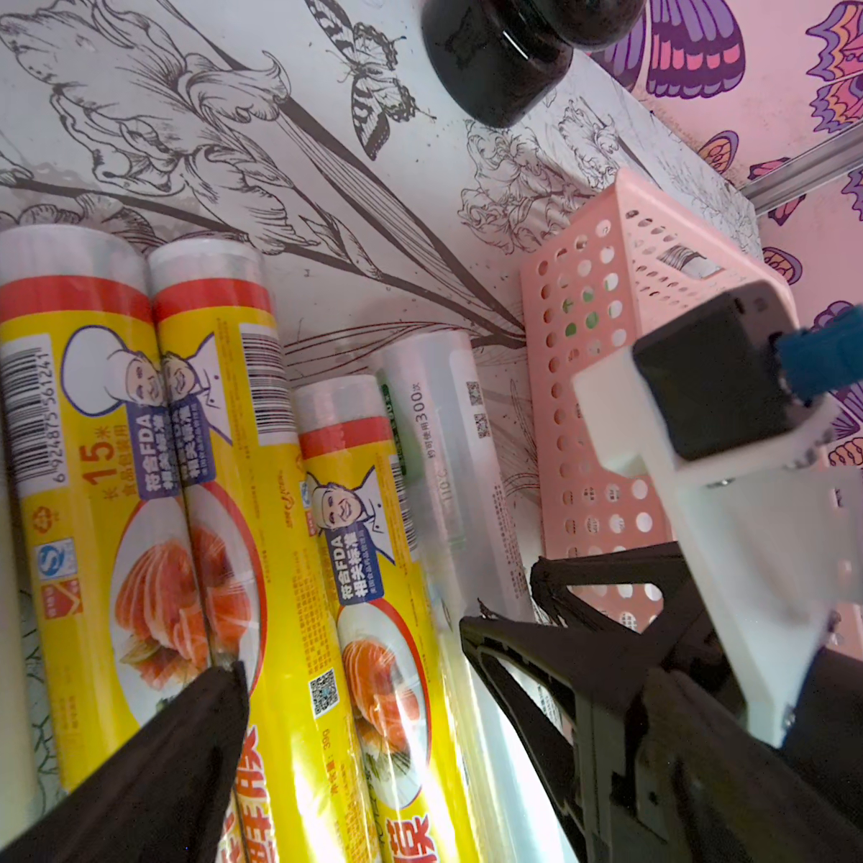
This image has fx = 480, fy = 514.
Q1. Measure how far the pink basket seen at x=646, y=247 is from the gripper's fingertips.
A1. 11.4in.

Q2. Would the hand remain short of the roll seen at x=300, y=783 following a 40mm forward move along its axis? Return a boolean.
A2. False

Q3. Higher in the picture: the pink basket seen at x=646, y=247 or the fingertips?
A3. The pink basket seen at x=646, y=247.

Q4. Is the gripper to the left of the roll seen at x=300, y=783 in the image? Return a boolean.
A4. False

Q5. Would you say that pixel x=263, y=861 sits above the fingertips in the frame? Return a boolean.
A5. False.

